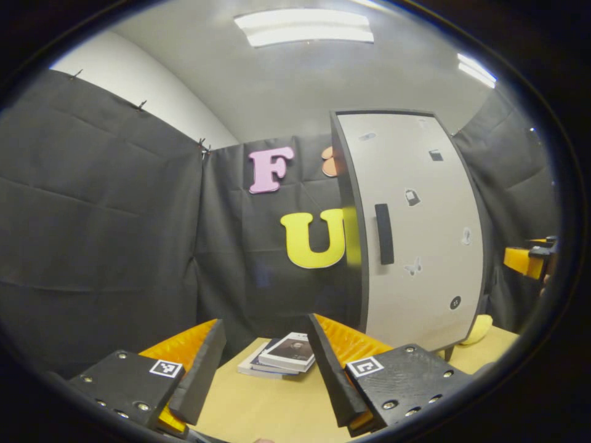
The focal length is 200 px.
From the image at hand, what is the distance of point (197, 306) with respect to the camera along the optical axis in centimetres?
96.7

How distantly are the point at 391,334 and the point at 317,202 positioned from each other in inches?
33.23

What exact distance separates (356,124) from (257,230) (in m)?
0.798

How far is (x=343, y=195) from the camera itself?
70.8cm

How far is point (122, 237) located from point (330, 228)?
39.56 inches

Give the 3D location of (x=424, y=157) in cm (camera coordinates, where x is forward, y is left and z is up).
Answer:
(45.1, -38.2, 20.6)

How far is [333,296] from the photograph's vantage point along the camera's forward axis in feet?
3.078

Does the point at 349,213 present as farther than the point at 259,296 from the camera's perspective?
No

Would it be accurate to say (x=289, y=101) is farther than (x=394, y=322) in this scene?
Yes

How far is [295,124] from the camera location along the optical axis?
8.405 ft

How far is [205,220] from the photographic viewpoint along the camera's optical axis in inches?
43.01

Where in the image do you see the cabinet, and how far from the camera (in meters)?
(419,246), 0.418 meters

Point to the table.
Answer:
(265, 406)

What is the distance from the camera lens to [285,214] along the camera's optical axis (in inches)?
43.02

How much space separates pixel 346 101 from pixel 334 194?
74.93 inches

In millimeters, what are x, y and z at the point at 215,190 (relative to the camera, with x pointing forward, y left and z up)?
(1169, 510, 230)

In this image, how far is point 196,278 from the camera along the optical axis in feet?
3.282

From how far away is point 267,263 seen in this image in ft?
3.377

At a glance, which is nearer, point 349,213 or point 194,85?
point 349,213
